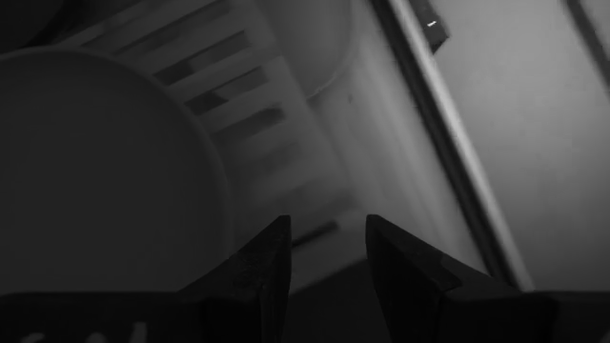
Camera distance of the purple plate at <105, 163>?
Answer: The depth is 7.2 inches.
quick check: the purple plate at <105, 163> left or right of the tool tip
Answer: Confirmed: left.
